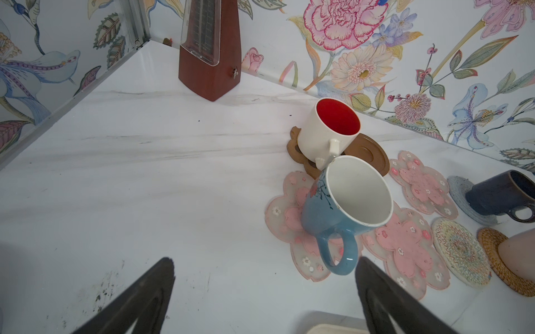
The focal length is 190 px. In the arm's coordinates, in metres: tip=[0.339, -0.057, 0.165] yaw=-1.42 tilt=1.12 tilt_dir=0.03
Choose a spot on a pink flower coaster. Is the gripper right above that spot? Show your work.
Pink flower coaster: at (400, 242)
Where the gripper would land: (230, 294)
Offset right in the image ~ 0.270 m
Offset up in the image ~ 0.068 m
Image right, in the arm's axes = (cos(yaw), sin(yaw)) = (cos(-1.42), sin(-1.42)) = (0.150, -0.989)
Image up, in the arm's axes = (-sin(yaw), cos(yaw)) = (0.989, 0.150)
Move = offset right * image right + offset up * image up = 0.270 * (0.150, -0.989) + 0.068 * (0.989, 0.150) = (0.108, -0.257) m
New position = tip + move = (0.339, -0.057) + (0.108, -0.257) = (0.447, -0.314) m
Distance to move = sqrt(0.108**2 + (-0.257)**2) = 0.279 m
Lined up (within 0.02 m)? 0.279 >= 0.02, so no
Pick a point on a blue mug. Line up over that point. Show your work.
Blue mug: at (365, 208)
Where the gripper would land: (230, 294)
Offset right in the image ~ 0.149 m
Offset up in the image ~ 0.081 m
Image right, in the arm's axes = (cos(yaw), sin(yaw)) = (cos(-1.42), sin(-1.42)) = (0.150, -0.989)
Image up, in the arm's axes = (-sin(yaw), cos(yaw)) = (0.989, 0.150)
Move = offset right * image right + offset up * image up = 0.149 * (0.150, -0.989) + 0.081 * (0.989, 0.150) = (0.102, -0.135) m
New position = tip + move = (0.339, -0.057) + (0.102, -0.135) = (0.441, -0.192) m
Distance to move = sqrt(0.102**2 + (-0.135)**2) = 0.169 m
Already lined up (within 0.02 m)? 0.169 >= 0.02, so no
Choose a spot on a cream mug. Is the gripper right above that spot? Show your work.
Cream mug: at (338, 135)
Where the gripper would land: (230, 294)
Offset right in the image ~ 0.133 m
Offset up in the image ~ 0.182 m
Image right, in the arm's axes = (cos(yaw), sin(yaw)) = (cos(-1.42), sin(-1.42)) = (0.150, -0.989)
Image up, in the arm's axes = (-sin(yaw), cos(yaw)) = (0.989, 0.150)
Move = offset right * image right + offset up * image up = 0.133 * (0.150, -0.989) + 0.182 * (0.989, 0.150) = (0.200, -0.104) m
New position = tip + move = (0.339, -0.057) + (0.200, -0.104) = (0.539, -0.161) m
Distance to move = sqrt(0.200**2 + (-0.104)**2) = 0.225 m
Lined up (within 0.02 m)? 0.225 >= 0.02, so no
